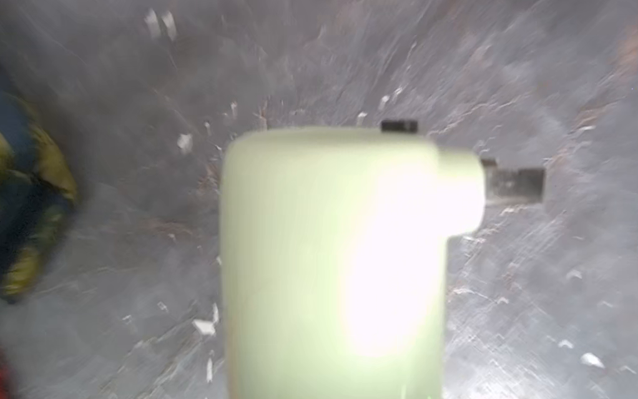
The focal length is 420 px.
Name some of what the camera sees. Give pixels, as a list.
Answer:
- pale green flashlight (331, 289)
- plug (513, 182)

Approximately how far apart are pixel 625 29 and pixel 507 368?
166 millimetres

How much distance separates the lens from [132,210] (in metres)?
0.181

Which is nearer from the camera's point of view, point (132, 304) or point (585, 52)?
point (132, 304)

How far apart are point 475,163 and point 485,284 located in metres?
0.144

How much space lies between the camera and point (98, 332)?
17.7cm

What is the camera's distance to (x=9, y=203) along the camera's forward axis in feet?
0.553

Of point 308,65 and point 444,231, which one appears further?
point 308,65

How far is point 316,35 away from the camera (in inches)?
7.54

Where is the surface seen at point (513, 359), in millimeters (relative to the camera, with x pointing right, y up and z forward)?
(89, -68, 187)

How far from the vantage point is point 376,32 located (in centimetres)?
19.3

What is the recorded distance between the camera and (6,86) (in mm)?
164

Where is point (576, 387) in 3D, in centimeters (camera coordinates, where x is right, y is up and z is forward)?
(11.8, -8.0, 18.8)

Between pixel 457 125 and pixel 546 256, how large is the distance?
71 mm

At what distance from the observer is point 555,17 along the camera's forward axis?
20.0cm

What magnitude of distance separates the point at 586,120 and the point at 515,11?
60 mm

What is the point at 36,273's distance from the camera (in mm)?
177
